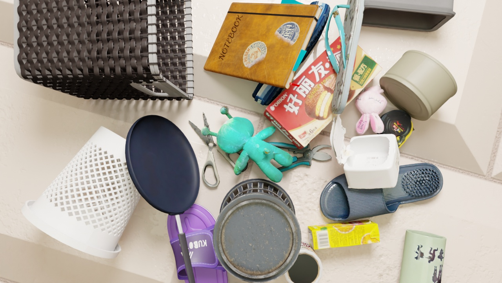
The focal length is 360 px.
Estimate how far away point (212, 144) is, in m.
0.778
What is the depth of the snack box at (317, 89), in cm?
75.4
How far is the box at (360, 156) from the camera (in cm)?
70.1
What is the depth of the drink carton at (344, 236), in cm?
74.5
